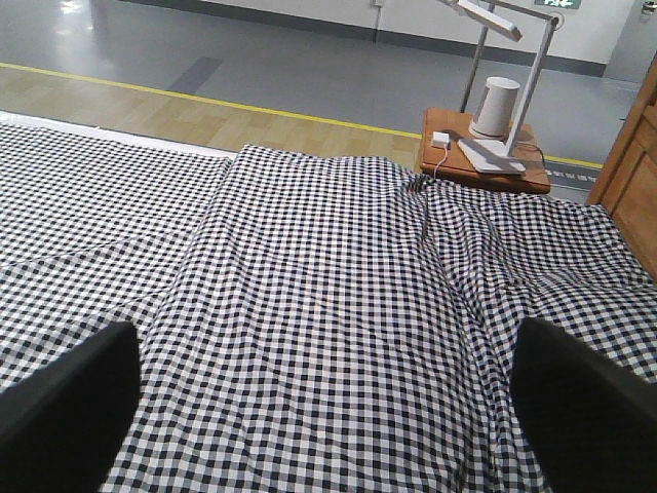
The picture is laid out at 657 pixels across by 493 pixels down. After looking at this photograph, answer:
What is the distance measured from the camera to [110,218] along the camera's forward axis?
1.180 meters

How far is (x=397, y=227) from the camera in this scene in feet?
3.685

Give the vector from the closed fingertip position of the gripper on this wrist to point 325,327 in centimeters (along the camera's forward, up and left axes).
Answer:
(74.0, -13.4, 0.4)

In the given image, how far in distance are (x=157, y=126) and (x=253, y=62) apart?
129.7 centimetres

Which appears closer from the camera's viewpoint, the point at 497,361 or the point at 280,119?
the point at 497,361

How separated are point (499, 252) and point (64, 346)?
35.32 inches

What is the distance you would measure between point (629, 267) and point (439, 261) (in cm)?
43.5

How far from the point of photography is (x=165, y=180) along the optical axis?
4.414 feet

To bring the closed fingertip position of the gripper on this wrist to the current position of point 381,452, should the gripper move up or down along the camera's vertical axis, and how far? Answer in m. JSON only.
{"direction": "down", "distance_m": 0.264}

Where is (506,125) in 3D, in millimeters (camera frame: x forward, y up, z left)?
(1778, 365, -620)

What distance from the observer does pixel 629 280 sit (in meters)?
1.110

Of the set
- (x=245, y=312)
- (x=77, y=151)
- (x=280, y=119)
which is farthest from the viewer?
(x=280, y=119)

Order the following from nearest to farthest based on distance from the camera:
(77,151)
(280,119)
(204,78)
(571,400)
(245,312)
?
1. (571,400)
2. (245,312)
3. (77,151)
4. (280,119)
5. (204,78)

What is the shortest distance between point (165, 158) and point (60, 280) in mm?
535

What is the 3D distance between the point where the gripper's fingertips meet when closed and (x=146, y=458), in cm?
62.8

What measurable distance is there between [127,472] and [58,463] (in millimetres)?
635

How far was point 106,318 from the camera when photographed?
92.3 cm

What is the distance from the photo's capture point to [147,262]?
1065mm

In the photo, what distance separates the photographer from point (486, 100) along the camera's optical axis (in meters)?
1.739

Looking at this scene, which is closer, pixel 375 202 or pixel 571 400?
pixel 571 400

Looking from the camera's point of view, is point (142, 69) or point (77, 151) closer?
point (77, 151)

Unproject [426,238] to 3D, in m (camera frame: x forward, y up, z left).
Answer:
(1.149, -0.019, -0.222)

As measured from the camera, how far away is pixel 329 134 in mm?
2887

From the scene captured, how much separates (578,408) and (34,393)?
3.70 inches

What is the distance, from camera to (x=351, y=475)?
0.645 meters

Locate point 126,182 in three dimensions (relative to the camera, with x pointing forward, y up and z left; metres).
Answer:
(1.314, 0.124, 0.518)

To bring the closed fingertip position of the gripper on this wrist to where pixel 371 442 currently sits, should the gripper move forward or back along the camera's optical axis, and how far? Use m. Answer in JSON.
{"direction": "forward", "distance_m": 0.567}
